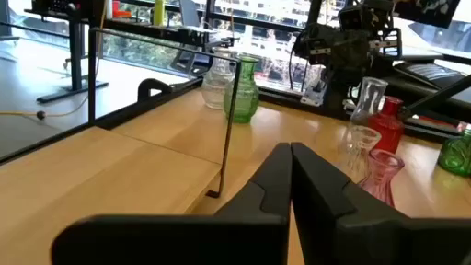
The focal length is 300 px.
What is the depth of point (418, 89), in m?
0.98
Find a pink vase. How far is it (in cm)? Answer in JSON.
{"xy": [384, 163], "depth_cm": 31.5}
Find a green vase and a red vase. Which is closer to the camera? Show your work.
Green vase: at (458, 153), depth ≈ 56.4 cm
Red vase: at (384, 122), depth ≈ 50.6 cm
Compare the depths: 50.6 < 56.4
Answer: red vase
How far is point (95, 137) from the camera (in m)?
0.39
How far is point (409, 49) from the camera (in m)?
1.30
